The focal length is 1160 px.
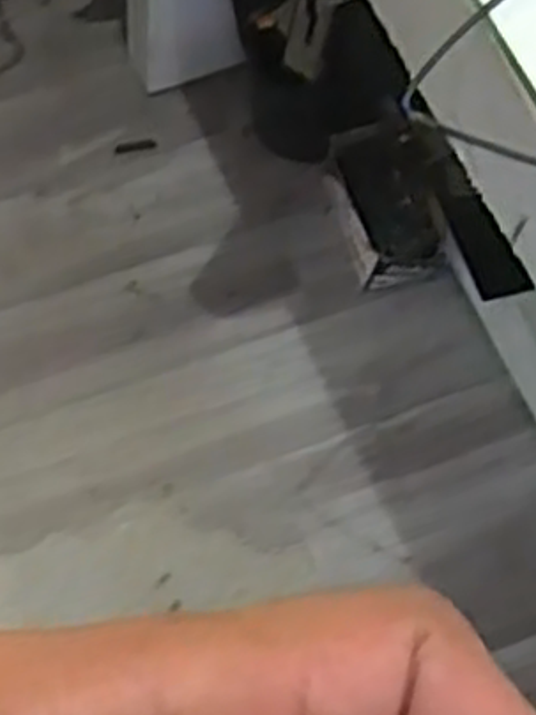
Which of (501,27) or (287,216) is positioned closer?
(501,27)

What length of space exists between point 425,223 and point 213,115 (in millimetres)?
328

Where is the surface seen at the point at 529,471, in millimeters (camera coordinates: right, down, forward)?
(302, 133, 1385)

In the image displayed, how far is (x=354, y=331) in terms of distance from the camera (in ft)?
4.800

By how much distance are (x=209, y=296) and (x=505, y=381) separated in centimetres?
37.6

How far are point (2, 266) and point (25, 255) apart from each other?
36 mm

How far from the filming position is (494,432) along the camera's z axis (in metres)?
1.408

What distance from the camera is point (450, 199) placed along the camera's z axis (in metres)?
1.401

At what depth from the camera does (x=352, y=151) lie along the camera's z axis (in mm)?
1438

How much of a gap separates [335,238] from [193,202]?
0.648ft

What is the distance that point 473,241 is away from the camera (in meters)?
1.392

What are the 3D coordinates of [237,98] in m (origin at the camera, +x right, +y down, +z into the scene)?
(-0.041, -0.338, 1.526)

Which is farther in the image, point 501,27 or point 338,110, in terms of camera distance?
point 338,110

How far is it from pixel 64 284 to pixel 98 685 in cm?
139.0

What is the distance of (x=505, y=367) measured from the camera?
138.3 centimetres

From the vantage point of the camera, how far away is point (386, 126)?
1.413 meters

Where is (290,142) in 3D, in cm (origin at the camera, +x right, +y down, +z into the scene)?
(2.7, -26.5, 144.7)

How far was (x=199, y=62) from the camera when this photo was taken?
4.960 ft

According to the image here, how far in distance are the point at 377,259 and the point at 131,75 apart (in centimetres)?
43.2

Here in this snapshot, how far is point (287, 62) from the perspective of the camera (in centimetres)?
136.6
